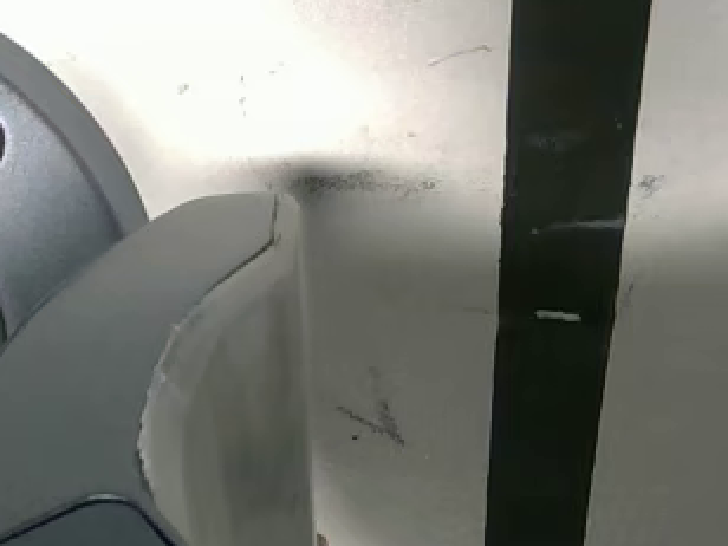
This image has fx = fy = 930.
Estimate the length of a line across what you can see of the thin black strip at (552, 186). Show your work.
Actual size: about 2.0 cm
Opposite edges: (506, 181), (628, 195)
Size in the image = sqrt((628 - 506)^2 + (195 - 181)^2) = 123 px
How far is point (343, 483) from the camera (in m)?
0.196
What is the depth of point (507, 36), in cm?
14.1
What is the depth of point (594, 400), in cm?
17.1
